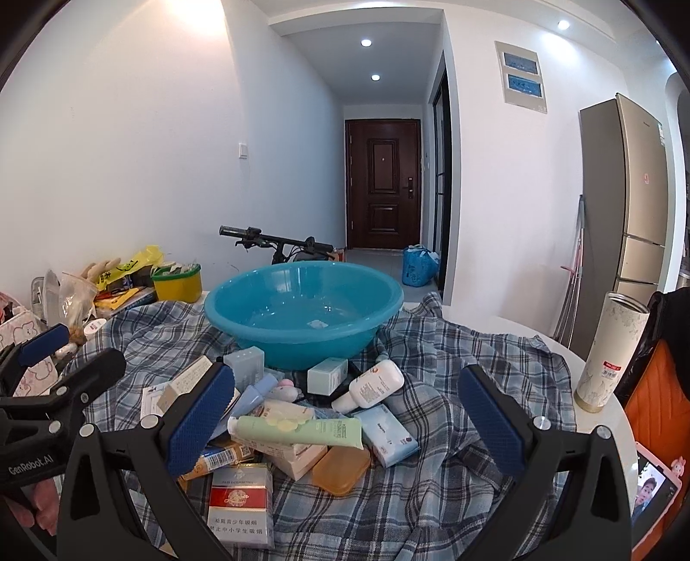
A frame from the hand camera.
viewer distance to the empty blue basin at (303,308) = 58.8 cm.
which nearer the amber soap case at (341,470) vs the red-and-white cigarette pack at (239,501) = The red-and-white cigarette pack.
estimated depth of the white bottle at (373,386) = 28.5 cm.
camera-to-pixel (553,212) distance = 127.5 cm.
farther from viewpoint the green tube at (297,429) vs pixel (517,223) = Pixel (517,223).
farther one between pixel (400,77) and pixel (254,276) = Pixel (400,77).
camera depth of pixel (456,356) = 36.6 cm.
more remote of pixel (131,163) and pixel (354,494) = Pixel (131,163).
